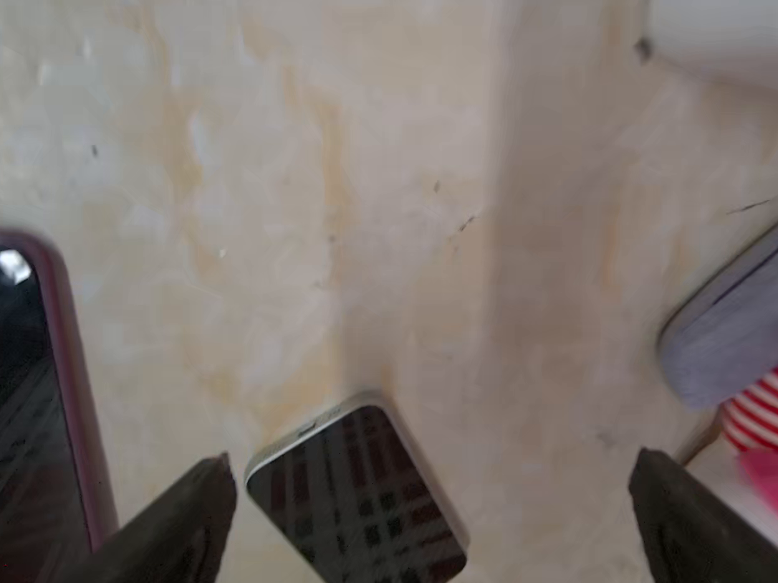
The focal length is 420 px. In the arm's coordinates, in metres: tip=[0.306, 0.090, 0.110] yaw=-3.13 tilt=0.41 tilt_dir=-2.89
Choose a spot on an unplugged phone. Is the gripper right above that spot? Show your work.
Unplugged phone: pixel (356, 511)
Spot straight below the gripper: (338, 295)
Error right in the picture ≈ 0.000 m
Error up in the picture ≈ -0.115 m
Picture right, in the arm's axes = (cos(yaw), sin(yaw)) = (cos(-3.13), sin(-3.13)) = (-1.000, -0.012)
Picture up, in the arm's axes = (-sin(yaw), cos(yaw)) = (0.012, -1.000)
Move = error right × picture right + error up × picture up = 0.000 × (-1.000, -0.012) + (-0.115) × (0.012, -1.000) = (-0.001, 0.115) m
Target = tip + move = (0.306, 0.090) + (-0.001, 0.115) = (0.305, 0.205) m
Distance to move = √((-0.001)² + 0.115²) = 0.115 m
Lined up (within 0.02 m)? 0.115 ≥ 0.02, so no
